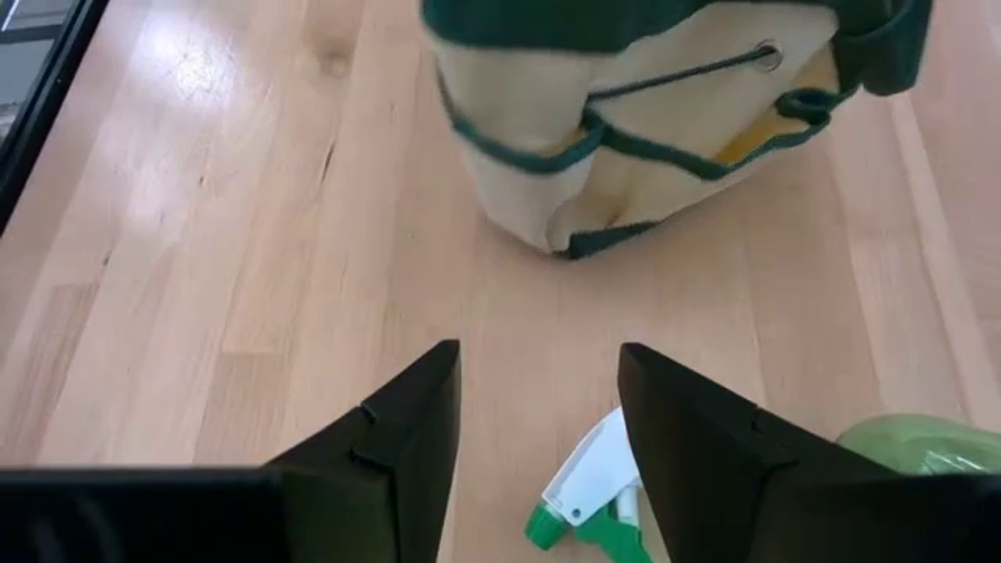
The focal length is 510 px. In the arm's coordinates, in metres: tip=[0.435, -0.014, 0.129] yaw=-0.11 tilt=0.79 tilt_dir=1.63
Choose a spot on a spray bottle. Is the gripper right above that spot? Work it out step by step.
Spray bottle: at (602, 493)
Spot straight below the gripper: (571, 436)
Gap right in the picture ≈ 0.013 m
Gap up in the picture ≈ -0.024 m
Picture right, in the arm's axes = (cos(yaw), sin(yaw)) = (cos(-0.11), sin(-0.11)) = (0.994, -0.110)
Picture up, in the arm's axes = (-sin(yaw), cos(yaw)) = (0.110, 0.994)
Move = gap right · picture right + gap up · picture up = 0.013 · (0.994, -0.110) + (-0.024) · (0.110, 0.994) = (0.010, -0.025) m
New position = tip + move = (0.435, -0.014) + (0.010, -0.025) = (0.445, -0.039) m
Length of the move = √(0.010² + (-0.025)²) = 0.027 m
Lined up (within 0.02 m)? 0.027 ≥ 0.02, so no
